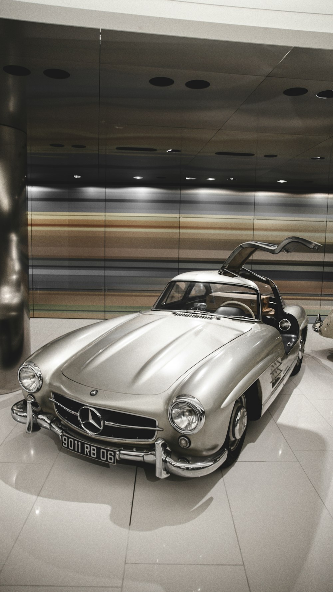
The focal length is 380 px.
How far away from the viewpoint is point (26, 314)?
4.51 meters

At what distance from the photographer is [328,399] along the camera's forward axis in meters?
4.30

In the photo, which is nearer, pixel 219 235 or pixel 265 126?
pixel 265 126

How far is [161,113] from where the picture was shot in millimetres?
4223

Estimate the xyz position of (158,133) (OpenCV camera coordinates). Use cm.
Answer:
(-11, -215, 505)

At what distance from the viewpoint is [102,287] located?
890 centimetres

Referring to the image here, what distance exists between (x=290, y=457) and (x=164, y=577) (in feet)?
5.07

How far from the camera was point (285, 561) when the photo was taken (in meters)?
2.01

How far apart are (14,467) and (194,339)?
1680 millimetres

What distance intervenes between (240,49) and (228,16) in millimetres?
243

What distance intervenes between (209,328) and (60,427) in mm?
1516

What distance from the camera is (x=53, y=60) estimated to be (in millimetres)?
3043

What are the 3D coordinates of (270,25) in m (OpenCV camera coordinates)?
(0.77, -2.00, 2.82)

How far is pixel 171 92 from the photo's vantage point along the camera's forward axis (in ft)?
12.0

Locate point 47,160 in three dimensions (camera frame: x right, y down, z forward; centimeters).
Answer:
(-218, -247, 697)

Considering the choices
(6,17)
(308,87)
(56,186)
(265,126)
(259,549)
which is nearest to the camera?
(259,549)

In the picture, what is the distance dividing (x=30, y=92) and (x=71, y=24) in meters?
1.33

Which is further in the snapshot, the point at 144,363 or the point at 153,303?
the point at 153,303

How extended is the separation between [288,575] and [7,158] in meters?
4.32

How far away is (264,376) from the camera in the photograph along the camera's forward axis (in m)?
3.10

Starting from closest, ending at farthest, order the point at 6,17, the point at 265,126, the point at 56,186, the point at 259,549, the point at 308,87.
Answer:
1. the point at 259,549
2. the point at 6,17
3. the point at 308,87
4. the point at 265,126
5. the point at 56,186

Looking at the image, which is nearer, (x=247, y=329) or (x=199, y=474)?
(x=199, y=474)

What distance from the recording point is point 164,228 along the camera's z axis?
8.79 metres
